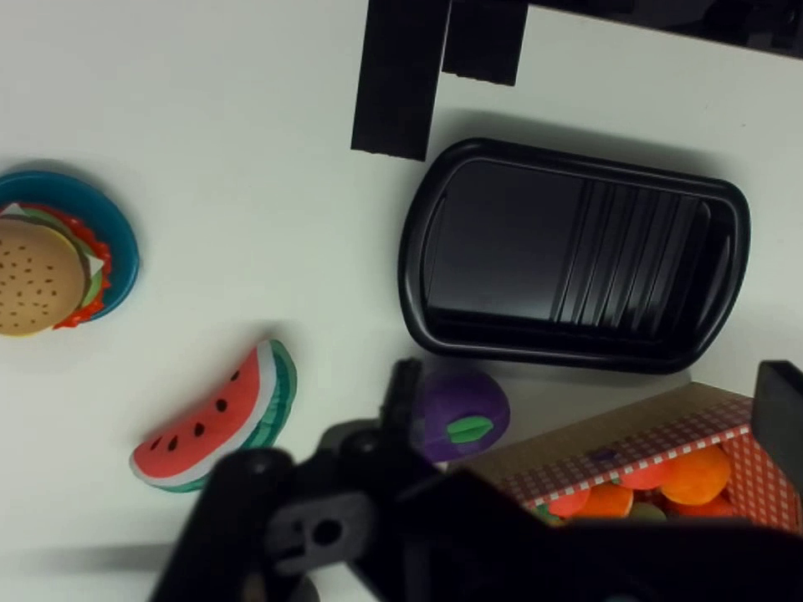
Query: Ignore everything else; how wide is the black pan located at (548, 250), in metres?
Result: approx. 0.153 m
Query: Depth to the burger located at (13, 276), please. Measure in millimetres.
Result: approx. 353 mm
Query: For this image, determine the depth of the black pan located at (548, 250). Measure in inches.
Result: approx. 17.8 in
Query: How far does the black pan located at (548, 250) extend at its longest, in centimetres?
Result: approx. 25.7 cm
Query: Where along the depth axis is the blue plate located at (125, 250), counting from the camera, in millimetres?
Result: approx. 406 mm
